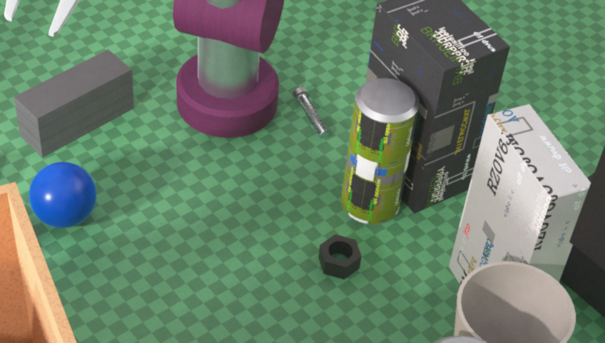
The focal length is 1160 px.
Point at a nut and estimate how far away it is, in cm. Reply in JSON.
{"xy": [343, 249], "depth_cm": 99.9}
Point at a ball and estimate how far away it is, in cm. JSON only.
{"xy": [62, 194], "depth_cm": 96.3}
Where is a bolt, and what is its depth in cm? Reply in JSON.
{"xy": [310, 111], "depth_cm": 110.9}
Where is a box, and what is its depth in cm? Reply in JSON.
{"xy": [519, 198], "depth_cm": 85.6}
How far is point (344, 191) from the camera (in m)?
1.021
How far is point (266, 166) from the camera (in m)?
1.070
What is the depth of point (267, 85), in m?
1.095
